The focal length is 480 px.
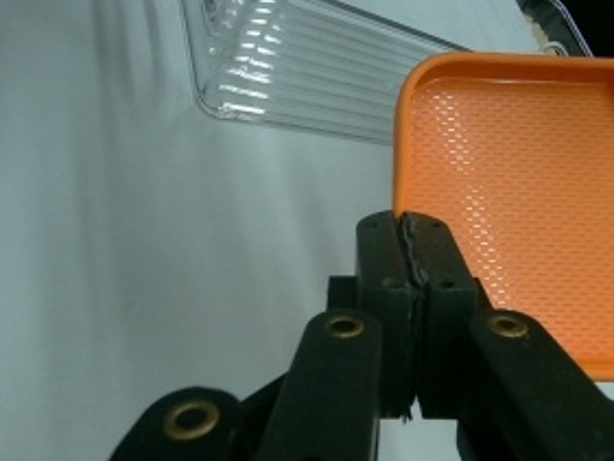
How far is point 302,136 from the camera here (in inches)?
9.22

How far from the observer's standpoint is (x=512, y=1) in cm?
48.1

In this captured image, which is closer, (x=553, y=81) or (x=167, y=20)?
(x=553, y=81)

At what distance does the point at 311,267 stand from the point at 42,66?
12.7 cm

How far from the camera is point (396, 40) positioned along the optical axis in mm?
212

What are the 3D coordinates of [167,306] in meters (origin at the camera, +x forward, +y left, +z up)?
(0.167, 0.047, -0.026)

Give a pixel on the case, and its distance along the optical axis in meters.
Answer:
(595,223), 0.092 meters

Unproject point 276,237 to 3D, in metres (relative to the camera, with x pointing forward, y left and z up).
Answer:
(0.201, 0.012, -0.003)

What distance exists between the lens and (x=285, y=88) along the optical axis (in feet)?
0.795

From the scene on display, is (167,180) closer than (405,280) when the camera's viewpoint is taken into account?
No

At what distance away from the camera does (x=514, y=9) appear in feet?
1.546

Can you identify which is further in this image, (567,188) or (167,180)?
(167,180)

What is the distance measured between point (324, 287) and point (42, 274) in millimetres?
100

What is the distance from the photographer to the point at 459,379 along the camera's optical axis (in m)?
0.070

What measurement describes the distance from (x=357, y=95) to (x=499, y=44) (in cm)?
22.1

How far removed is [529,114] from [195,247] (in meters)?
0.127

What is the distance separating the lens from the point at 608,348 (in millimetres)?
89

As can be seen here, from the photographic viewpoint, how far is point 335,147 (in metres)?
0.242
